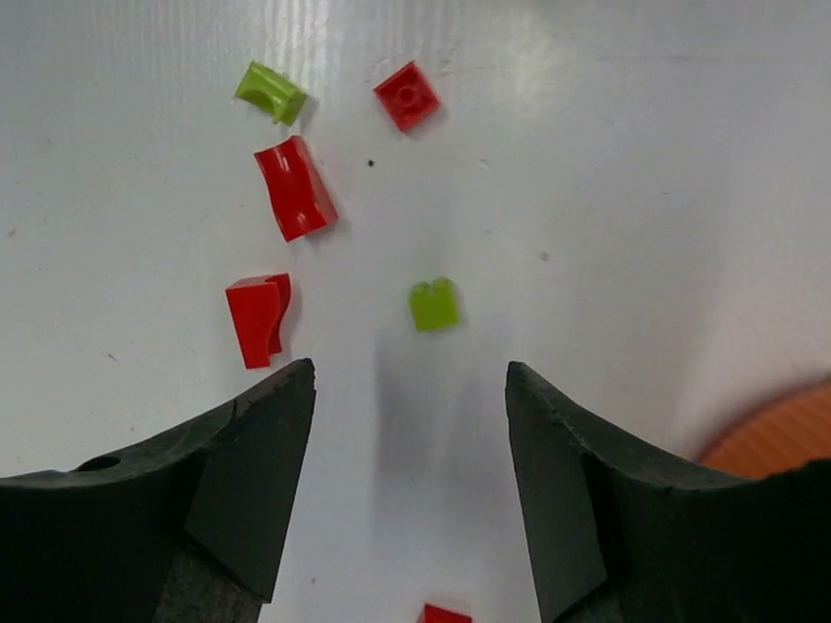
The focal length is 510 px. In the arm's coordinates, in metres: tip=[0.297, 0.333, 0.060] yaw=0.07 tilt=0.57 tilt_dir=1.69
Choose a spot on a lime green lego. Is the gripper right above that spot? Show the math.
Lime green lego: pixel (266, 90)
Spot straight below the gripper: (415, 330)
Gap right in the image ≈ -0.048 m
Gap up in the image ≈ 0.080 m
Image right, in the arm's axes = (cos(yaw), sin(yaw)) = (cos(0.07), sin(0.07)) = (0.998, 0.070)
Image up, in the arm's axes = (-sin(yaw), cos(yaw)) = (-0.070, 0.998)
Move = gap right · image right + gap up · image up = -0.048 · (0.998, 0.070) + 0.080 · (-0.070, 0.998) = (-0.054, 0.076) m
New position = tip + move = (0.297, 0.333) + (-0.054, 0.076) = (0.243, 0.409) m
Length of the move = √((-0.054)² + 0.076²) = 0.093 m
Lined up (within 0.02 m)? 0.093 ≥ 0.02, so no
